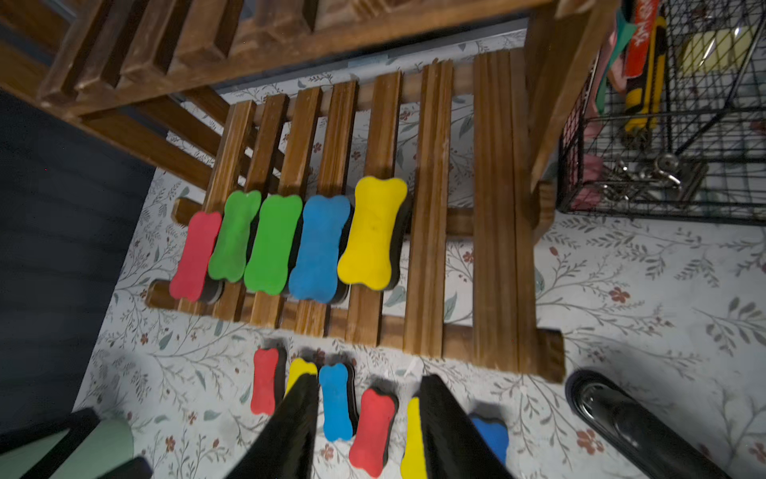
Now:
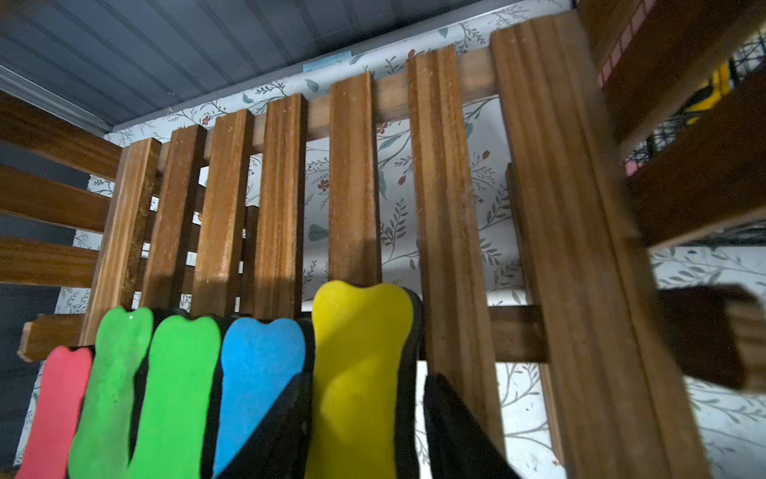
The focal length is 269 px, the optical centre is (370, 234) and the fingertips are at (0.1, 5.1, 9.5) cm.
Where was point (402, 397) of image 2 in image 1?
[396, 228]
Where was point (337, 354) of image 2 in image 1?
[365, 210]
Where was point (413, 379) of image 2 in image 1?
[403, 228]
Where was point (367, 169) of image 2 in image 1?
[392, 127]
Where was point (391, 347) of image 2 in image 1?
[395, 204]
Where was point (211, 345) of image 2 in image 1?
[296, 208]
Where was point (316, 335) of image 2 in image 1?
[357, 200]
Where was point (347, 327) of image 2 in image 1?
[372, 197]
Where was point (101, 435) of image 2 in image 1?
[229, 252]
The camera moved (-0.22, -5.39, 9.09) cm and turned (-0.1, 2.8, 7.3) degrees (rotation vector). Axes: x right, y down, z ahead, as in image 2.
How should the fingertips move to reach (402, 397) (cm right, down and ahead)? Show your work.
In image 1: (396, 228)
Lens distortion: small
Without the rotation = (396, 228) rotated by (0.1, -2.8, -7.3) degrees = (382, 225)
Parallax in y = 225 - 397 = -172 px
Pixels from centre = 225 - 234 = -9 px
Depth = (focal length × move down - pixels from centre × move ahead) / parallax = (269 × (-5.39) - (-9) × 9.09) / (-172) = (-1449.91 - (-81.81)) / (-172) = -1368.1 / (-172) = 8.0 cm
Right of the camera ≈ 0.9 cm
Down from the camera ≈ 4.5 cm
From the fingertips = (right, down, depth) - fingertips = (0.9, 4.5, 8.0) - (0.1, 5.1, 9.5) = (0.8, -0.6, -1.5) cm
Between the fingers? maybe
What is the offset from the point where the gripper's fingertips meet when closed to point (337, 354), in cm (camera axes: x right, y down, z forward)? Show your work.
In image 1: (365, 210)
Lens distortion: small
Without the rotation = (365, 210) rotated by (0.1, -2.8, -7.3) degrees = (349, 211)
Parallax in y = 211 - 354 = -143 px
Pixels from centre = 211 - 234 = -23 px
Depth = (focal length × move down - pixels from centre × move ahead) / parallax = (269 × (-5.39) - (-23) × 9.09) / (-143) = (-1449.91 - (-209.07)) / (-143) = -1240.84 / (-143) = 8.7 cm
Right of the camera ≈ -1.1 cm
Down from the camera ≈ 3.6 cm
From the fingertips = (right, down, depth) - fingertips = (-1.1, 3.6, 8.7) - (0.1, 5.1, 9.5) = (-1.2, -1.5, -0.8) cm
Between the fingers? maybe
